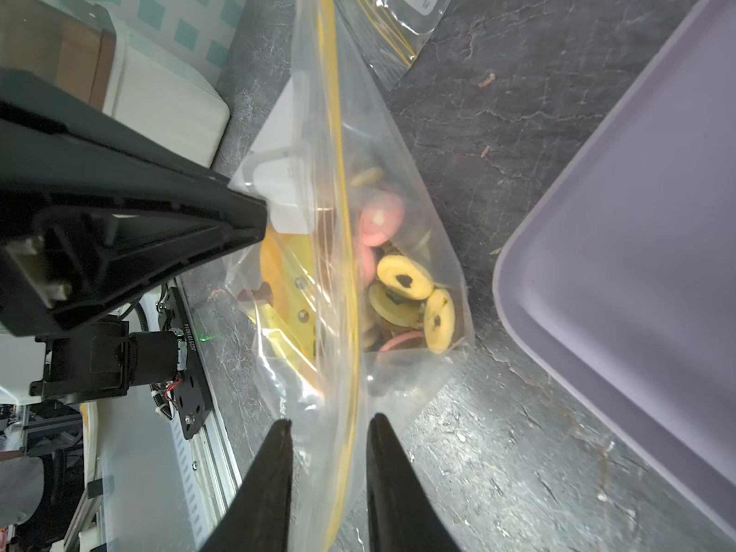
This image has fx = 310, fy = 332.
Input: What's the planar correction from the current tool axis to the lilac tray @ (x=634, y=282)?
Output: right by 5.0 inches; up by 1.0 inches
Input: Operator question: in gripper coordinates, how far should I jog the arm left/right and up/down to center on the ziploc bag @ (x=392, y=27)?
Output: right by 1.9 inches; up by 5.3 inches
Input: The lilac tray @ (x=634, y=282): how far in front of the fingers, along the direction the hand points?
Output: ~1.9 inches
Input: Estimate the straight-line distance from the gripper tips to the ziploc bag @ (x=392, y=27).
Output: ~10.4 inches
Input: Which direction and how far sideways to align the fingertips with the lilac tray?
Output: right by 5.0 inches
